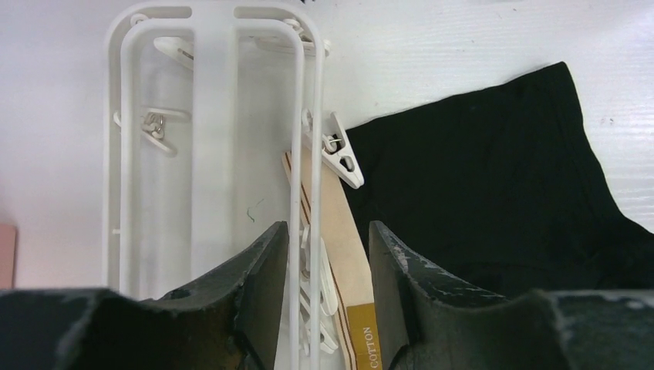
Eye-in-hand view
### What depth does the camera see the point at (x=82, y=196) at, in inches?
9.6 inches

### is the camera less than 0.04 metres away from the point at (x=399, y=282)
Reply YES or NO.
NO

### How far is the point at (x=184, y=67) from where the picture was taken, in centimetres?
24.5 centimetres

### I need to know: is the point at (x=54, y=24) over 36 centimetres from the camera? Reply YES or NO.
NO

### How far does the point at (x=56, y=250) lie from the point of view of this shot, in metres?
0.243 metres

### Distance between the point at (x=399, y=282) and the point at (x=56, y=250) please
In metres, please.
0.273 metres

